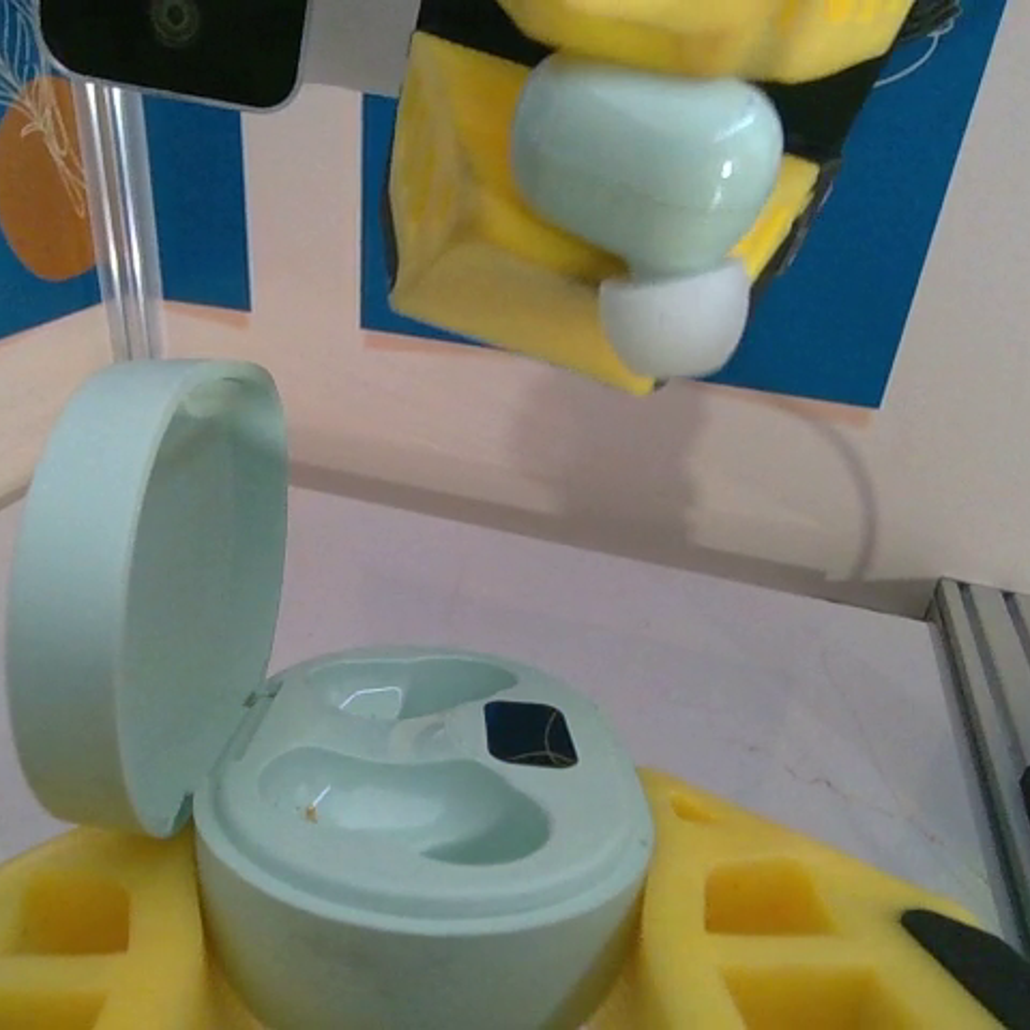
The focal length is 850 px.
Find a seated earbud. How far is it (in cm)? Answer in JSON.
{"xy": [657, 166], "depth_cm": 6.2}
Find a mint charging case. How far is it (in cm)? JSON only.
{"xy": [419, 816], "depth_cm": 7.1}
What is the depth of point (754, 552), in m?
0.696
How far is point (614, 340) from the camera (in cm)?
7.5
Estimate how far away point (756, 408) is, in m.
0.646
